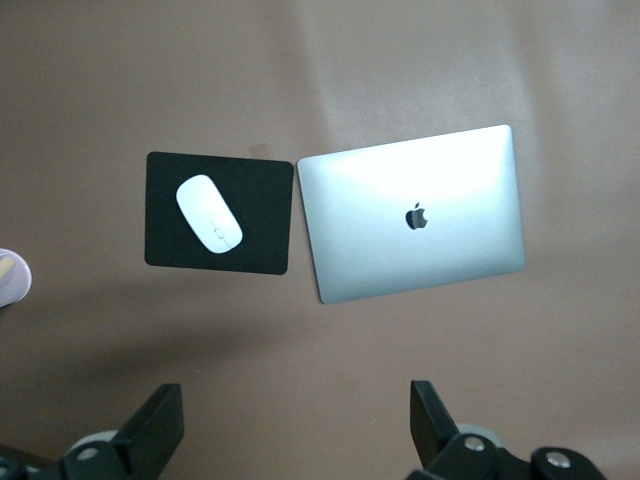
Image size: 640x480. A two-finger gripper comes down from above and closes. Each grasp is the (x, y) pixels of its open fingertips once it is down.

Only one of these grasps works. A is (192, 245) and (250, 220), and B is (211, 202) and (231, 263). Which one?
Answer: A

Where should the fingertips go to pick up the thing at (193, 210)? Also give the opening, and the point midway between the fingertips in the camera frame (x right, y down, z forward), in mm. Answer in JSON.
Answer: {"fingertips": [[188, 227], [234, 201]], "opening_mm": 76, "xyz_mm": [-157, -42, 544]}

